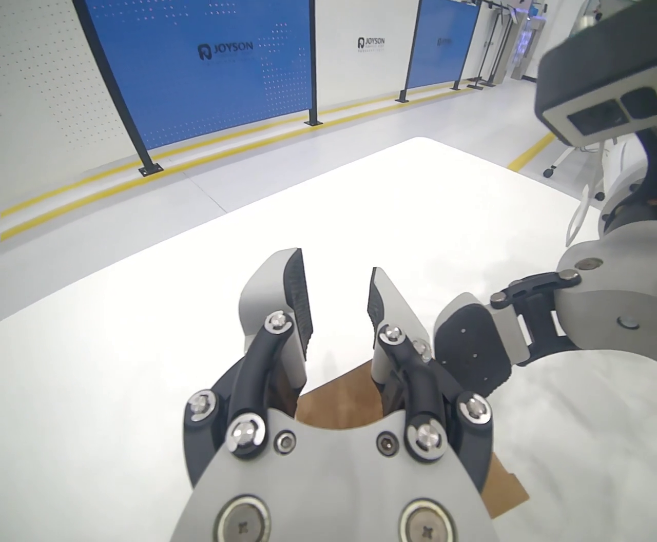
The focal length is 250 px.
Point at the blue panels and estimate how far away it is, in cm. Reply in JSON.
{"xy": [205, 77], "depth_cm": 162.1}
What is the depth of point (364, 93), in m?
2.599
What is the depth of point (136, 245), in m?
1.236
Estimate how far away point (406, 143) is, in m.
0.588
